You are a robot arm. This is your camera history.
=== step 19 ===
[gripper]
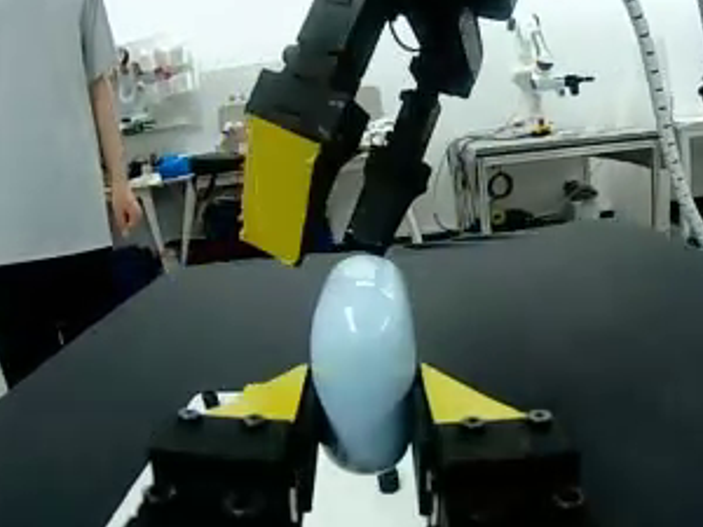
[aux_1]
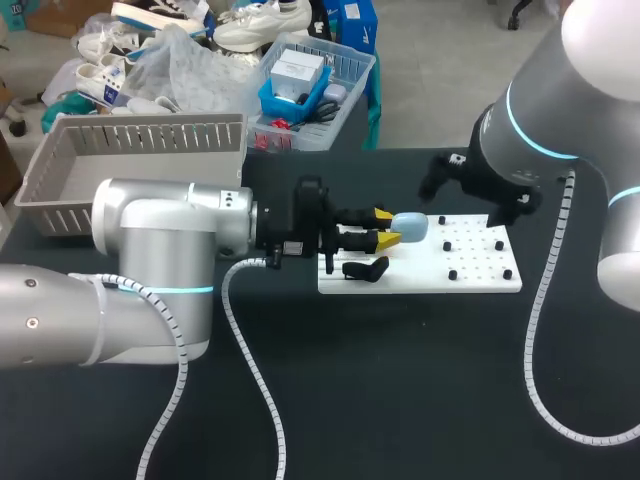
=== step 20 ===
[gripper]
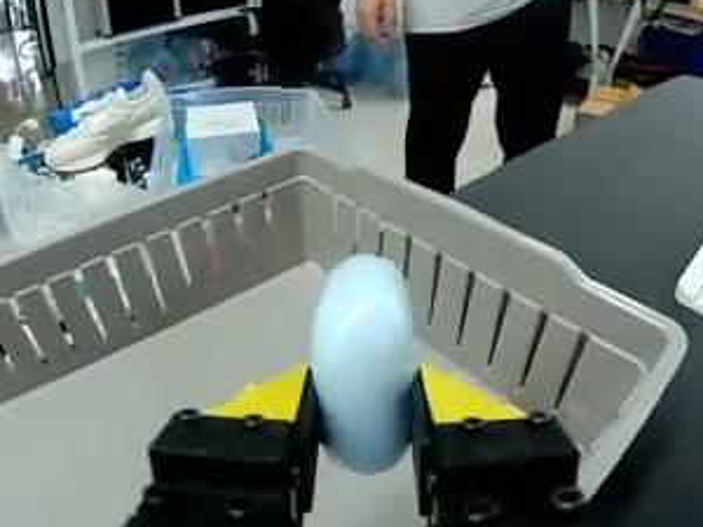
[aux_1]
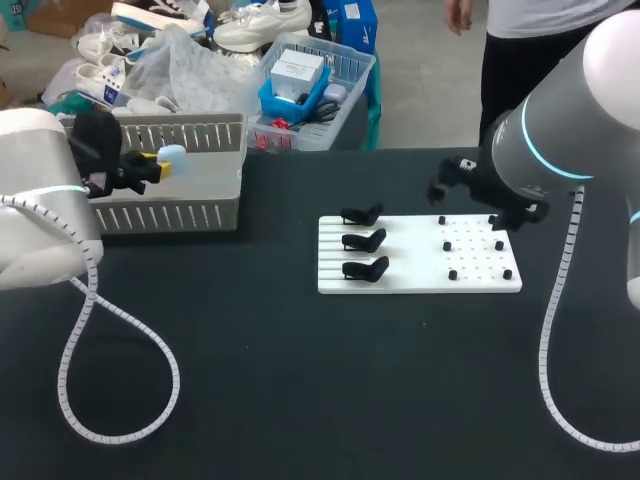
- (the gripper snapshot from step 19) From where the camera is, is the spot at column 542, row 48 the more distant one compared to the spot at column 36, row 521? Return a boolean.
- True
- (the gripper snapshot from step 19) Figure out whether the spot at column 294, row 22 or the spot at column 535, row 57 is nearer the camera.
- The spot at column 535, row 57 is the nearer one.
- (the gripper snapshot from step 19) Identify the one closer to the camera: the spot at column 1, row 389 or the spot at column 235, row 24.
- The spot at column 1, row 389 sits closer.
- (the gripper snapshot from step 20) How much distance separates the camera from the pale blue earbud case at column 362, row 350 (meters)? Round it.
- Approximately 0.1 m.
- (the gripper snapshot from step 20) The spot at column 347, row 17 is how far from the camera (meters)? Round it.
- Estimated at 3.0 m.
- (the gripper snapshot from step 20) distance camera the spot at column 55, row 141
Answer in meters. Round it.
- Around 0.8 m.
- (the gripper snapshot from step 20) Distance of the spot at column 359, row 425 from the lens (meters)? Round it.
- 0.1 m or so.
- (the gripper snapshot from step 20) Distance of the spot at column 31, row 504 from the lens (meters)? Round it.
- I'd estimate 0.2 m.
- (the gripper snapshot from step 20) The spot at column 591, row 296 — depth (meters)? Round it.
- 0.2 m, roughly.
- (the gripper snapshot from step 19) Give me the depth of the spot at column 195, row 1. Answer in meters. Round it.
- The camera is 2.9 m from the spot at column 195, row 1.
